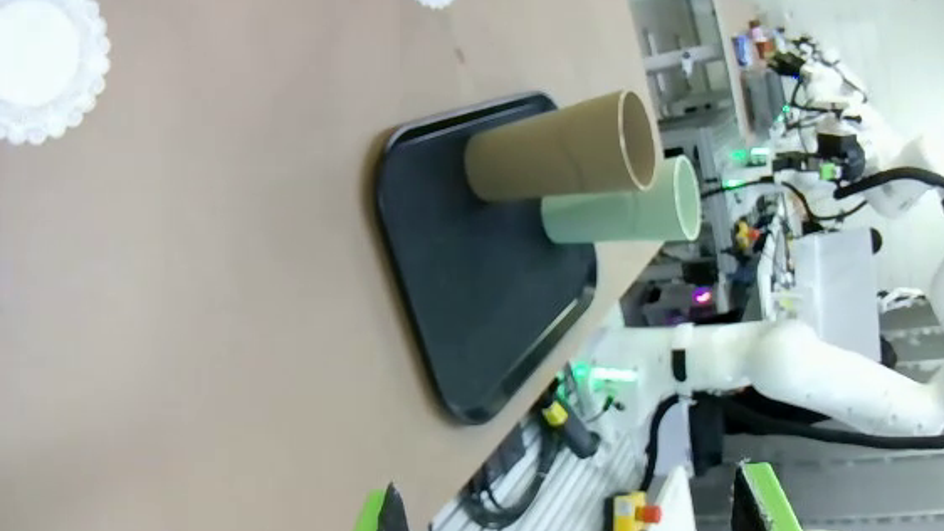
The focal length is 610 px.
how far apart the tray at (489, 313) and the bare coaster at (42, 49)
43.3 cm

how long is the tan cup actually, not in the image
17.2 cm

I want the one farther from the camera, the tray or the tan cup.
the tray

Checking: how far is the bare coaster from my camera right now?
22.8 cm

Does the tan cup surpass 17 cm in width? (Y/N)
N

